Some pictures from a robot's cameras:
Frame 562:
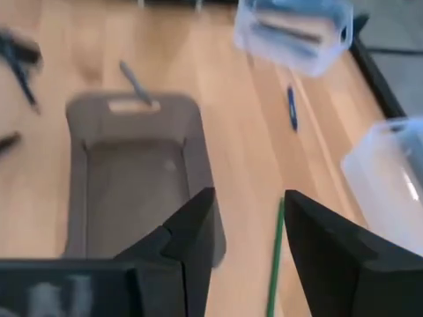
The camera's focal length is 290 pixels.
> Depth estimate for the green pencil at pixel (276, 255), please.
0.341 m.
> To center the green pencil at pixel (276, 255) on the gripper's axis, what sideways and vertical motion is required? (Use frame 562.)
Right 0.058 m, then down 0.174 m.
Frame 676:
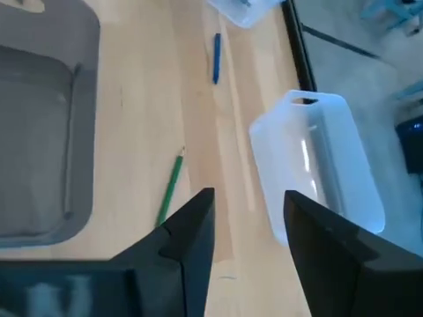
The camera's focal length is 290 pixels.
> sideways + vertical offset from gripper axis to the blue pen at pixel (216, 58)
Left 0.014 m, then up 0.044 m.
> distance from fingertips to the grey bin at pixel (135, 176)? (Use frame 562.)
0.267 m.
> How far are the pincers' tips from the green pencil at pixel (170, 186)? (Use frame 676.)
0.216 m.
